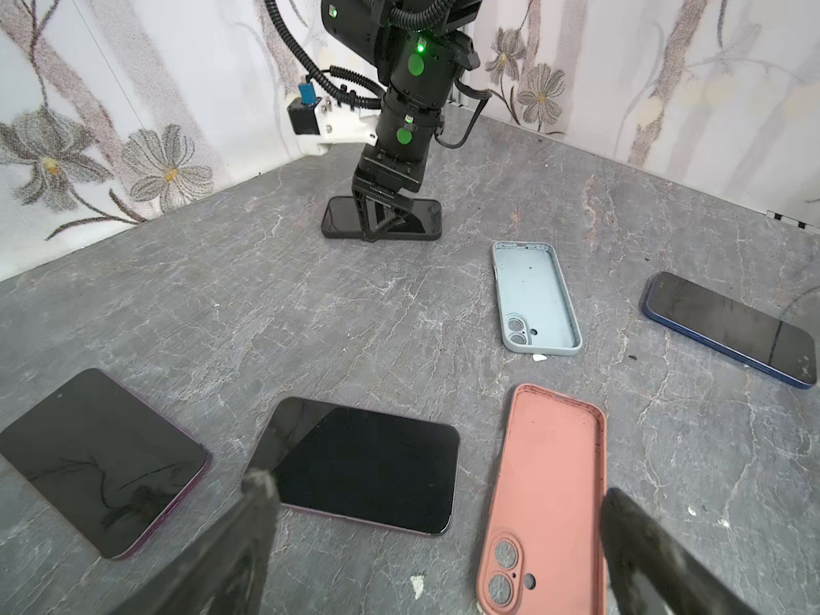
the purple phone near (110, 462) vs the dark phone case near (660, 319) nearest fingers ... the purple phone
lateral correction for the grey phone case near (537, 321) ... right 10 cm
the pink phone case near (541, 552) ahead of fingertips along the gripper's axis ... 7 cm
the grey phone case near (537, 321) depth ... 34 cm
end effector aim correction toward the pink phone case near (541, 552) ... right 7 cm / down 14 cm
